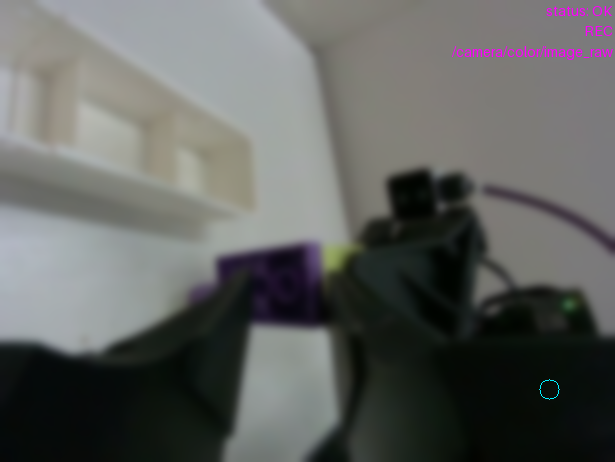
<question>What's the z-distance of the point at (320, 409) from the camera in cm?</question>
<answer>53.3</answer>
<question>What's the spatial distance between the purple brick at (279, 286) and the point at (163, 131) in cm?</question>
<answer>25.0</answer>
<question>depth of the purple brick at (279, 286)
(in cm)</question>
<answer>15.2</answer>
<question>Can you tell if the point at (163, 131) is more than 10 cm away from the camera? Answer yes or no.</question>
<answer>yes</answer>
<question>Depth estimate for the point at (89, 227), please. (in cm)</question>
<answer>28.7</answer>
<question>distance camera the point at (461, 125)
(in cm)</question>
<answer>71.7</answer>
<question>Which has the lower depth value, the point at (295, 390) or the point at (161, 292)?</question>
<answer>point at (161, 292)</answer>
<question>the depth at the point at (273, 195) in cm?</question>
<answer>54.3</answer>
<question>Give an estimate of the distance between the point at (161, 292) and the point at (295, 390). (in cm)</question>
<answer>24.5</answer>
